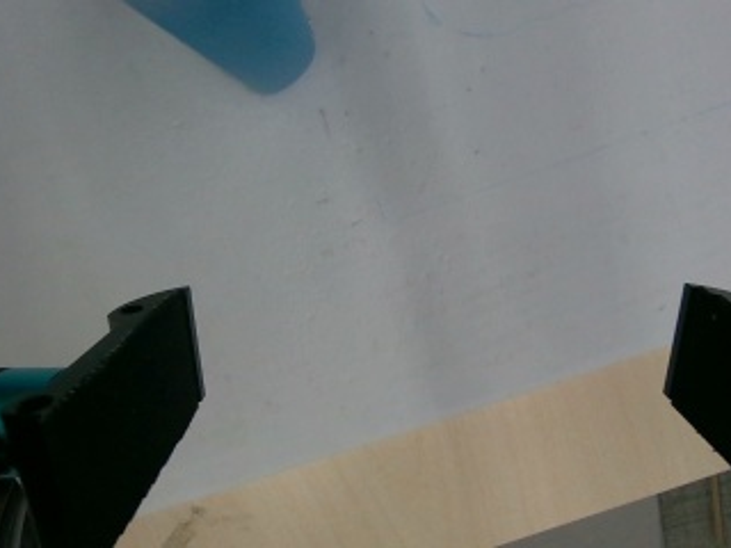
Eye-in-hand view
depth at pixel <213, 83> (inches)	9.7
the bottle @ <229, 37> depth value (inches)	9.5
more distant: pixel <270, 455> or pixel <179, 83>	pixel <270, 455>
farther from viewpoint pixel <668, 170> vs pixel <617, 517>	pixel <617, 517>
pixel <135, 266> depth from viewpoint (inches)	10.4
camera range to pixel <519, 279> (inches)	10.8
